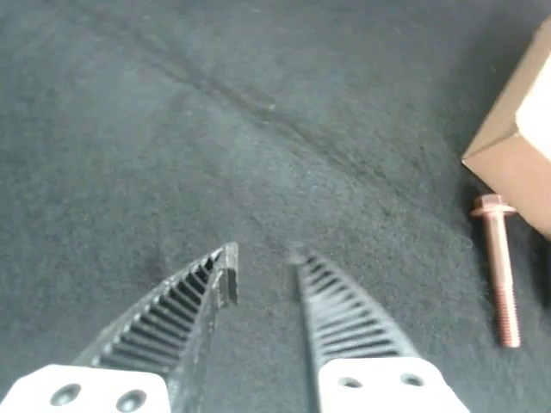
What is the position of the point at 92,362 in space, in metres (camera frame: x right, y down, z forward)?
(-0.035, 0.033, 0.080)

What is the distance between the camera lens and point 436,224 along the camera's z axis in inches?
7.55

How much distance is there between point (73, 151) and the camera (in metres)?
0.16

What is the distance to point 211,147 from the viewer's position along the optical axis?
174 millimetres

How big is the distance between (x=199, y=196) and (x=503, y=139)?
13.9 cm

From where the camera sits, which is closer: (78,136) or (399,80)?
(78,136)

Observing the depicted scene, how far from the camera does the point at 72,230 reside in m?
0.15

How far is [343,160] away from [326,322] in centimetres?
11.1

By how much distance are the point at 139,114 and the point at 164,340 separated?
113mm

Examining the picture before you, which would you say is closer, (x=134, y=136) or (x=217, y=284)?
(x=217, y=284)

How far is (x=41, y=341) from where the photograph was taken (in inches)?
5.37

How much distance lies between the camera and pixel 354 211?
0.597 ft

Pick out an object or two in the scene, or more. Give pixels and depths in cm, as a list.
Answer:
- table (130, 129): 16.7 cm

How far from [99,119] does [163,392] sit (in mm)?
128

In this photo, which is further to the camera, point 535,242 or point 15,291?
point 535,242

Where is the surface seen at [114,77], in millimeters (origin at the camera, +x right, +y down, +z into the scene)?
(-67, -54, 173)

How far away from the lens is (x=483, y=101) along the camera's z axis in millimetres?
226

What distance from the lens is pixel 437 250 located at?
18.7cm
